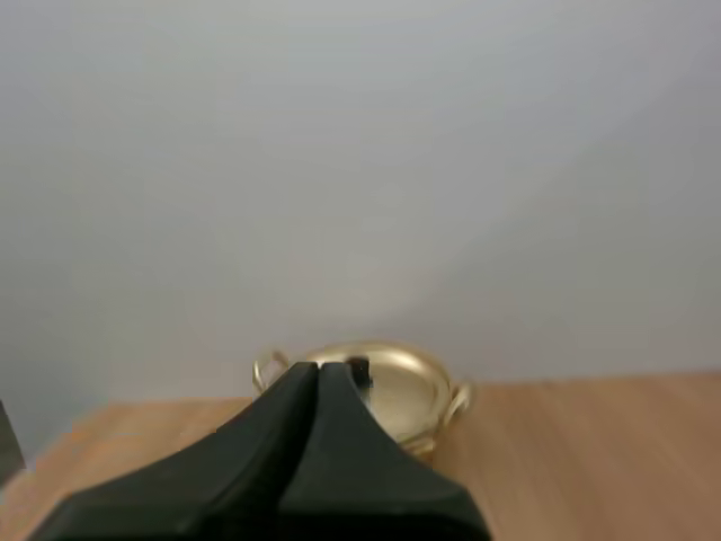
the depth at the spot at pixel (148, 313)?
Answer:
0.506 meters
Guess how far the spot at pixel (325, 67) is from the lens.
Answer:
0.416 meters
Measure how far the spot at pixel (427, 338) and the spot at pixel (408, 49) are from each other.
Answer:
0.309 meters
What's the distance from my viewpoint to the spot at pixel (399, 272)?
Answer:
0.488 meters
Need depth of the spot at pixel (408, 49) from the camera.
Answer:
0.412 meters
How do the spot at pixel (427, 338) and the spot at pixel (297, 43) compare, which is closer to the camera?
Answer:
The spot at pixel (297, 43)
